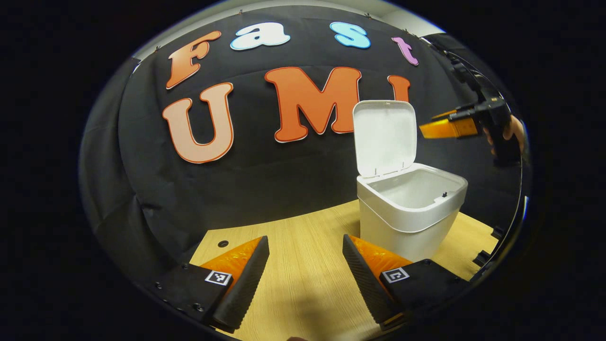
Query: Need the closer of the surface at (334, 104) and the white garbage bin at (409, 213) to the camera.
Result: The white garbage bin at (409, 213).
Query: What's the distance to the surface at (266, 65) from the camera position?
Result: 37.9cm.
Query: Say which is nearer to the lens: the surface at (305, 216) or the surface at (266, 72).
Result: The surface at (266, 72).
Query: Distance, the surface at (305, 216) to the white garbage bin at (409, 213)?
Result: 52.9cm.
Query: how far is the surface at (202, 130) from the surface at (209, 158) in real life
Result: 11.9cm.
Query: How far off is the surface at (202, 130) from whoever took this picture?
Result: 42.0cm.
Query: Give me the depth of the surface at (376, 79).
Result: 47.6cm.
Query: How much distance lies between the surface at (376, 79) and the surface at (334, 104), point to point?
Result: 26.9cm.
